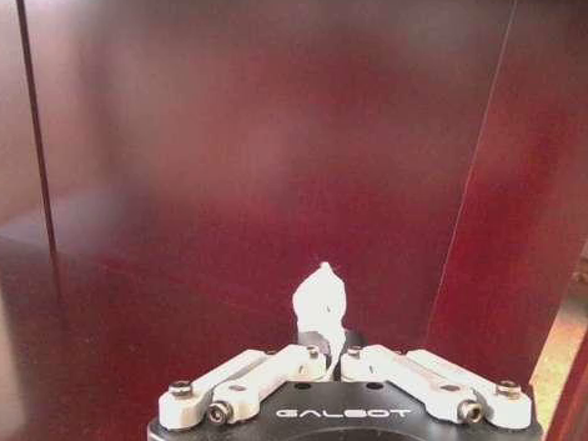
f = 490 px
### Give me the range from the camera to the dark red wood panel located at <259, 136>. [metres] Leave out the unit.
0.773

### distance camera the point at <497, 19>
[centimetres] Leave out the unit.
61.1

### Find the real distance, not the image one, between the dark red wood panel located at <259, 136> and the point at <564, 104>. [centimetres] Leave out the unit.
43.2

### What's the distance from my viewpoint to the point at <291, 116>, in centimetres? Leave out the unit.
74.4

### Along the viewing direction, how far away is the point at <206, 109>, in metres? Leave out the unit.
0.784

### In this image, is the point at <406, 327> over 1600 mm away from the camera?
No

